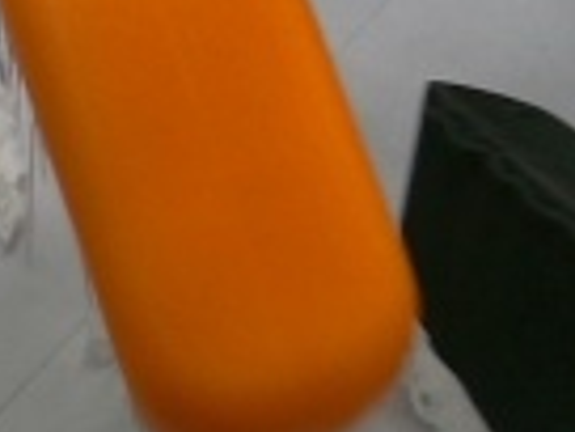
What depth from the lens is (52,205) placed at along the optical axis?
21.8 centimetres

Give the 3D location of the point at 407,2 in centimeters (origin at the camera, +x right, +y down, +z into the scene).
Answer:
(3.6, -6.8, 31.2)

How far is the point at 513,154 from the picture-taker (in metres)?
0.099

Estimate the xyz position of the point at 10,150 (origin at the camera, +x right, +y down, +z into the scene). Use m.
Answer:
(-0.069, -0.017, 0.224)

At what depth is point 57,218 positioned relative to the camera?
0.216 metres

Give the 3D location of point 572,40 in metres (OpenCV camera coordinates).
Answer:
(0.085, -0.054, 0.316)

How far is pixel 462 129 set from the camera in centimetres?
10.6

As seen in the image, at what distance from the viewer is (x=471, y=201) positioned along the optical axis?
10.3 centimetres

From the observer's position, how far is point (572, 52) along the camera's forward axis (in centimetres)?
31.1

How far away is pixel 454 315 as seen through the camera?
0.354 feet

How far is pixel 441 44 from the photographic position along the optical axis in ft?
0.980

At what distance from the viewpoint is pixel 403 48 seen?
0.294 m
